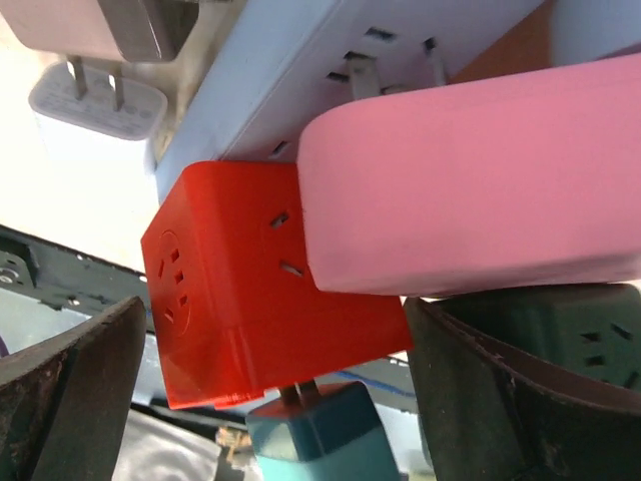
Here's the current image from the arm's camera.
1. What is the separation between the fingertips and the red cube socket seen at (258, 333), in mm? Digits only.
48
